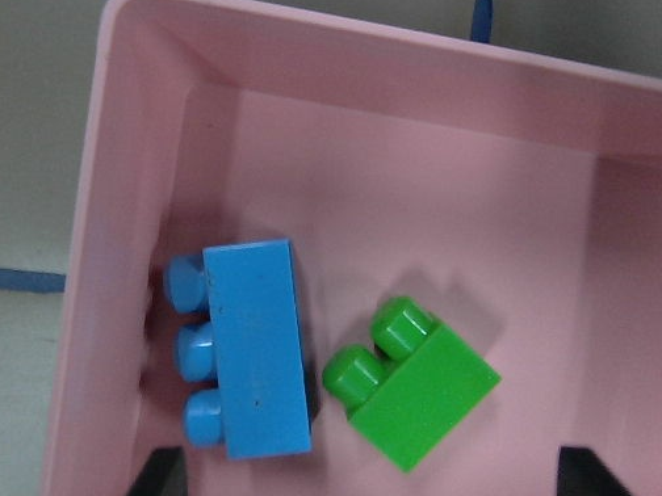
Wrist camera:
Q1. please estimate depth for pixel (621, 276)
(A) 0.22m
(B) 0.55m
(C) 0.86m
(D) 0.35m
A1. D

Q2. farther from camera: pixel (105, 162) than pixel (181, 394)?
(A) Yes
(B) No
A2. B

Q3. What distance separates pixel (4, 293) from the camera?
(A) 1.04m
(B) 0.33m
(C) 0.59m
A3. B

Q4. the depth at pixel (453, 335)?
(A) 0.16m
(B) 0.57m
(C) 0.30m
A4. C

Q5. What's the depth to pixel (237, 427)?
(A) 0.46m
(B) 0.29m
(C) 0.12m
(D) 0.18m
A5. B

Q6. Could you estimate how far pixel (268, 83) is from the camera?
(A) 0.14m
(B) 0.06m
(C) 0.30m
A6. C

